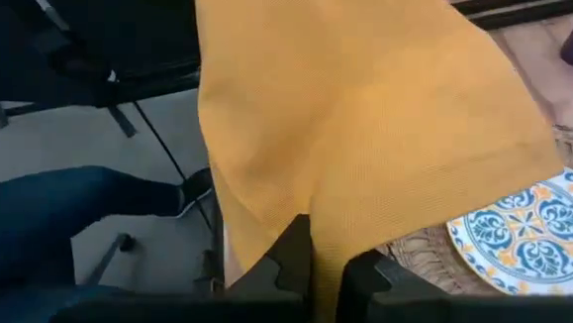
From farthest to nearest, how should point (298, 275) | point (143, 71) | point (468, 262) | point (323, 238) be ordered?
point (143, 71) > point (468, 262) > point (323, 238) > point (298, 275)

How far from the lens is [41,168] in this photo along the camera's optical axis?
1.579 m

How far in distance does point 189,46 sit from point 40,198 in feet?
1.517

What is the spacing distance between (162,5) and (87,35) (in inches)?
6.37

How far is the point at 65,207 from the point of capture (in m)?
0.707

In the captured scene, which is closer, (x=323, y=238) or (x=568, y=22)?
(x=323, y=238)

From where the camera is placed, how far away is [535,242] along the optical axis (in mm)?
413

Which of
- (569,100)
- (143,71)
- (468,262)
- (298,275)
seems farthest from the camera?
(143,71)

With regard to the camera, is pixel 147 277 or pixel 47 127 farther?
pixel 47 127

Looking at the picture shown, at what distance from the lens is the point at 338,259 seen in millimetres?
75

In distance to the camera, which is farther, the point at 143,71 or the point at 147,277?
the point at 147,277

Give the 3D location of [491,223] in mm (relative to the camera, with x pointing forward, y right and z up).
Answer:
(433, 276, -84)

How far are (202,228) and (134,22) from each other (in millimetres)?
905

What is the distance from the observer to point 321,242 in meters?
0.084

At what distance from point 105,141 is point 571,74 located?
175.6 cm

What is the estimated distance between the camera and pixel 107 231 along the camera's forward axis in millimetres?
1382

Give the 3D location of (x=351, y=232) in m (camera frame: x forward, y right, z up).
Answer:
(0.080, 0.016, -0.018)

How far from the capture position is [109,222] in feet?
4.604

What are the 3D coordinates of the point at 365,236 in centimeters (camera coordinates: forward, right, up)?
(7.9, 1.9, -1.8)

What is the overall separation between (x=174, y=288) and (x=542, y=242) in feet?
3.841

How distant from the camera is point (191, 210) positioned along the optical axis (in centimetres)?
137.0

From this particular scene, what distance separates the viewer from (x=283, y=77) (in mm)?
128

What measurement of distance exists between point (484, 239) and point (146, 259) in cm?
123.7
